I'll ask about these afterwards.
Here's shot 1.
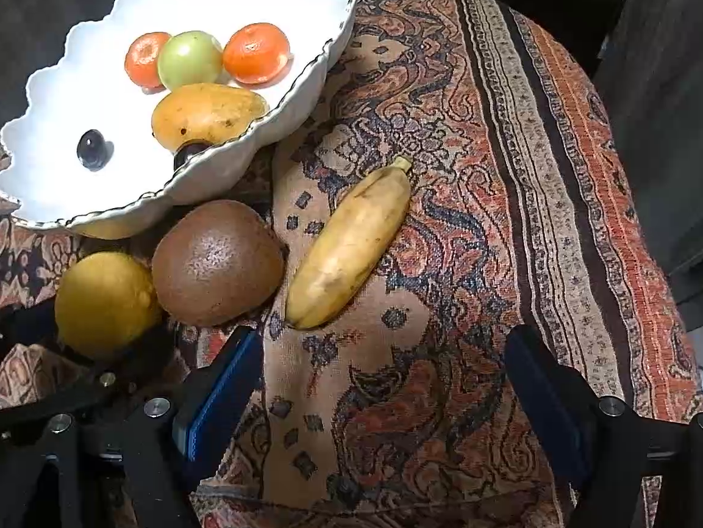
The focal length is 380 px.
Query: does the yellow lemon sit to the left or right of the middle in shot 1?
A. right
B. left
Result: B.
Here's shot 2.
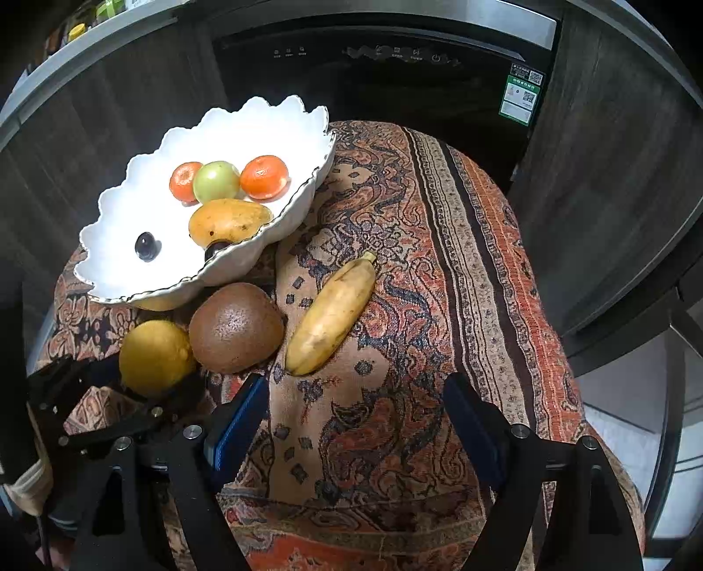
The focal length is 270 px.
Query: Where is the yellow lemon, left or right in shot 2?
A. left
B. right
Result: A.
